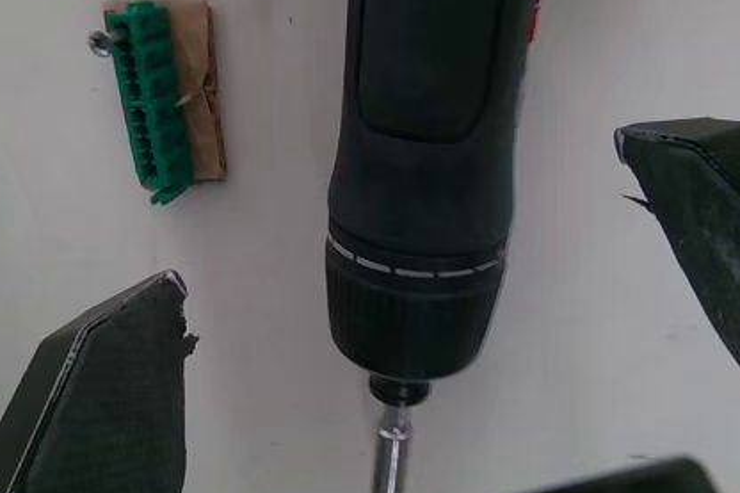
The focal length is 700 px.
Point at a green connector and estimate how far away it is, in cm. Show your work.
Position in the image: (141, 48)
Endpoints: (135, 4), (171, 201)
Size in the image = √((171 − 135)² + (201 − 4)²) = 200 px
Physical size ≈ 4.8 cm
Depth = focal length × physical size / size in the image = 700 × 4.8 / 200 = 16.8 cm
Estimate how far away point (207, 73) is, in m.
0.16
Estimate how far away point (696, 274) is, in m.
0.09
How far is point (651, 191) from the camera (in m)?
0.10
